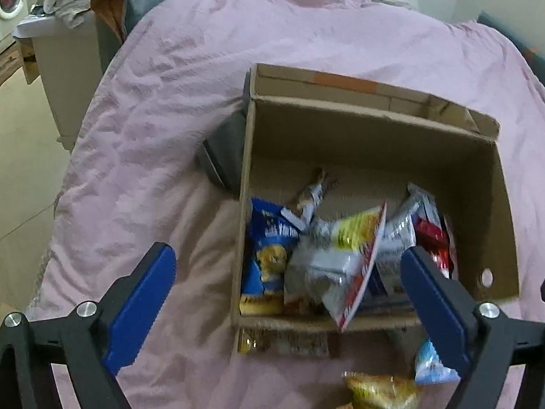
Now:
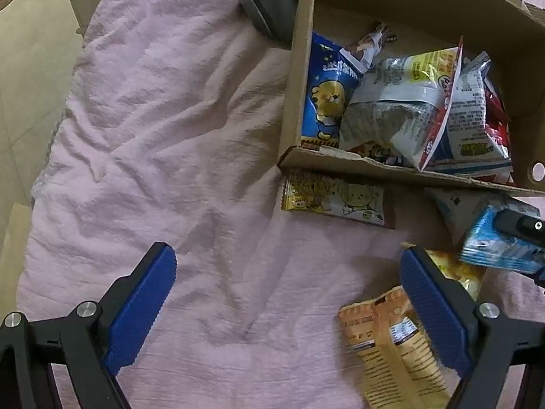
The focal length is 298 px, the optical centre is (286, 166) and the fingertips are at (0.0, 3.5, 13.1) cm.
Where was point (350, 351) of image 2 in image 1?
out of view
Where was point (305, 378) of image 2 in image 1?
out of view
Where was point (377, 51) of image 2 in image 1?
[316, 205]
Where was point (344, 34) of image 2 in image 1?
[287, 189]
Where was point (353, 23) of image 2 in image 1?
[295, 175]
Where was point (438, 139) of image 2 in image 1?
[357, 301]
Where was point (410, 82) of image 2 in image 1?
[336, 250]
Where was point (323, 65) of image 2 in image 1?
[265, 229]
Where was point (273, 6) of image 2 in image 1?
[226, 157]
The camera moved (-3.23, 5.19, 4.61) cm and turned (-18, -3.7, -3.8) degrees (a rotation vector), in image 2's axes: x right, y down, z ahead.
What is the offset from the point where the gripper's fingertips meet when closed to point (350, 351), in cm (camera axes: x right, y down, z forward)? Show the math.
In image 1: out of view, so can't triangulate
Depth ≈ 18.1 cm
Right of the camera ≈ 4.6 cm
Down from the camera ≈ 13.4 cm
From the fingertips = (right, down, depth) − fingertips = (4.6, 13.4, 18.1) − (0.0, 3.5, 13.1) = (4.6, 9.9, 5.0) cm
Would closing now pinch that exact spot? no
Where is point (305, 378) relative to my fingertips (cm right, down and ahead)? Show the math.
In image 1: out of view, so can't triangulate
Depth ≈ 16.7 cm
Right of the camera ≈ 1.3 cm
Down from the camera ≈ 14.6 cm
From the fingertips = (right, down, depth) − fingertips = (1.3, 14.6, 16.7) − (0.0, 3.5, 13.1) = (1.3, 11.1, 3.6) cm
Would closing now pinch that exact spot? no
